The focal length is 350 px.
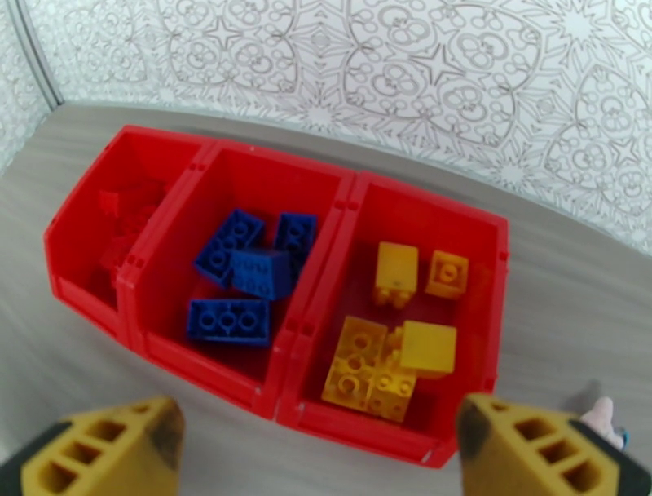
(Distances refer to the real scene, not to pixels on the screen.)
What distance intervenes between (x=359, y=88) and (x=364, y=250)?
0.18 m

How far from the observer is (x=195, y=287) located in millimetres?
279

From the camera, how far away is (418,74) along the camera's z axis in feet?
0.99

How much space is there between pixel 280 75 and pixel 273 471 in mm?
394

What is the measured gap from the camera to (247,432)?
0.22 m

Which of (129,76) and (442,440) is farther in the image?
(129,76)

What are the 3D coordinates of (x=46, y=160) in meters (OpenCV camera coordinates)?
(-0.441, -0.144, 0.384)

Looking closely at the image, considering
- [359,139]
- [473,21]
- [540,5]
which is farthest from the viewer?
[359,139]

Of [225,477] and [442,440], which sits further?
[225,477]

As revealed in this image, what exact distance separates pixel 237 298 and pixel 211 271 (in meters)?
0.03

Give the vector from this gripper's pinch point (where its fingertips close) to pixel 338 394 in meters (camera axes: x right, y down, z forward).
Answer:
(0.009, 0.051, 0.132)

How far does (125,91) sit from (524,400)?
67.4 centimetres

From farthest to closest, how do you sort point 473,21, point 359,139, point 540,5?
point 359,139
point 473,21
point 540,5

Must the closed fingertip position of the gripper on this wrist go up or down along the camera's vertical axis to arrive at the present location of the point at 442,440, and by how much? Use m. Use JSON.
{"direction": "down", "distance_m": 0.073}

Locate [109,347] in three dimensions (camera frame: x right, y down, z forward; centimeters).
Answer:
(-19.2, 8.8, 25.2)

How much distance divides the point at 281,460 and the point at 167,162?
0.28 m

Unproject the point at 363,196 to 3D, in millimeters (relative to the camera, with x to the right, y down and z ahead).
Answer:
(28, -37, 231)

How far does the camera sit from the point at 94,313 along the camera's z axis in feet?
0.75

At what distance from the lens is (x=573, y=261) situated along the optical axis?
29.8cm

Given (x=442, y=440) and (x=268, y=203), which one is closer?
(x=442, y=440)

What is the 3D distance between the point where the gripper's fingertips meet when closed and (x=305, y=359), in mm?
92

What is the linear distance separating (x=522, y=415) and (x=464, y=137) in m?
0.34

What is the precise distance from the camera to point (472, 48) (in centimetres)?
25.1

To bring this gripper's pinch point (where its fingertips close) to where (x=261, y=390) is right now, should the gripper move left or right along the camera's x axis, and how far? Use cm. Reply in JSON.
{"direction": "left", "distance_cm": 4.0}

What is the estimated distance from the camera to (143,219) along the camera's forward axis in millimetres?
293

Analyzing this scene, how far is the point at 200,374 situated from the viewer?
0.21 metres

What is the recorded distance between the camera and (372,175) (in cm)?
24.1
